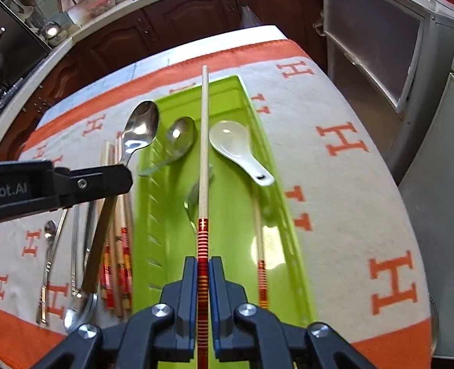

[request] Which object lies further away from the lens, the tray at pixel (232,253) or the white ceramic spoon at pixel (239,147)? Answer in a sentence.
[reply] Seen from the camera, of the tray at pixel (232,253) and the white ceramic spoon at pixel (239,147) the further one is the white ceramic spoon.
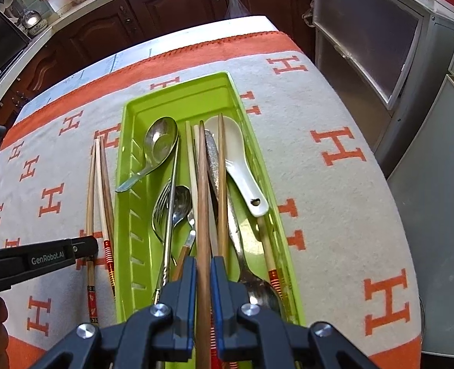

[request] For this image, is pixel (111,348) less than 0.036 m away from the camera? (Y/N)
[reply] N
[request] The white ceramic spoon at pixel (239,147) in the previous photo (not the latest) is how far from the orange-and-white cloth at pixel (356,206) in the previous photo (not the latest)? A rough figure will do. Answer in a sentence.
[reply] Between the orange-and-white cloth at pixel (356,206) in the previous photo (not the latest) and the white ceramic spoon at pixel (239,147) in the previous photo (not the latest), the distance is 0.13 m.
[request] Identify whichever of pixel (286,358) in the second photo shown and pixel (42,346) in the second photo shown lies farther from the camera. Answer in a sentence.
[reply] Ranking pixel (286,358) in the second photo shown and pixel (42,346) in the second photo shown by depth, the farther comes out as pixel (42,346) in the second photo shown.
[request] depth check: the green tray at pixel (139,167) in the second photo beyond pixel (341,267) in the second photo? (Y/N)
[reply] Y
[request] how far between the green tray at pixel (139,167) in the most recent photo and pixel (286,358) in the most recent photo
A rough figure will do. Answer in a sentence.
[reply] The distance from the green tray at pixel (139,167) in the most recent photo to pixel (286,358) in the most recent photo is 0.20 m.
